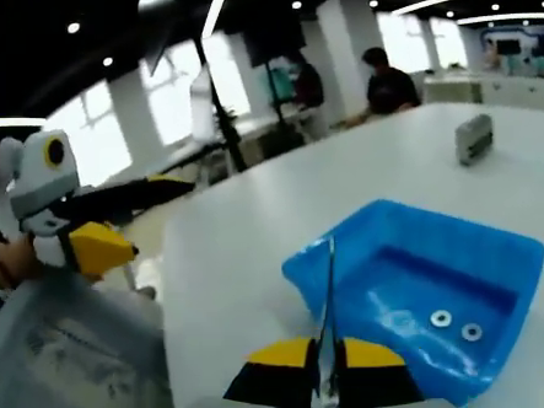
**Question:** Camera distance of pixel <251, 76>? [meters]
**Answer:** Looks like 3.93 m.

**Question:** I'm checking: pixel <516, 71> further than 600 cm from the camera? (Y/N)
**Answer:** N

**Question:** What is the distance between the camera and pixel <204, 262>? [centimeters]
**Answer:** Roughly 36 cm.

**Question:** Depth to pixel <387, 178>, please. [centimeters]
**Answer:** Looks like 40 cm.

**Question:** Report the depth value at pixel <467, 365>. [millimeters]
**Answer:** Maybe 107 mm.

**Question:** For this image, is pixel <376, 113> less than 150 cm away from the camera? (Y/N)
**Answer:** N

